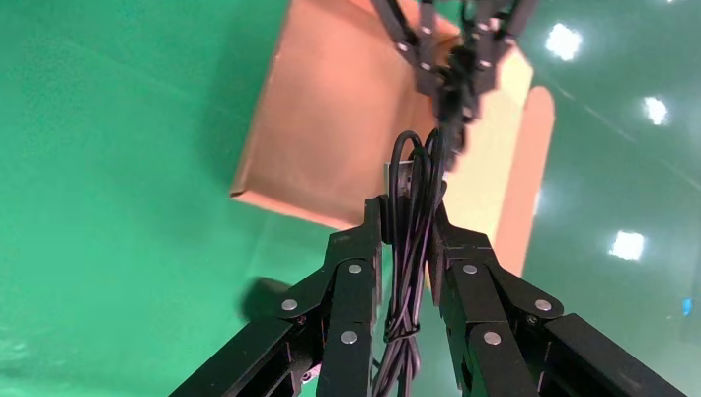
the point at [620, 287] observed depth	26.3 inches.
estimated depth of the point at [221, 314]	15.6 inches.
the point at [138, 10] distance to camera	14.7 inches.
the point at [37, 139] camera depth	13.4 inches.
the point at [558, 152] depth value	23.8 inches.
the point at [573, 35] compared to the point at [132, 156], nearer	The point at [132, 156].
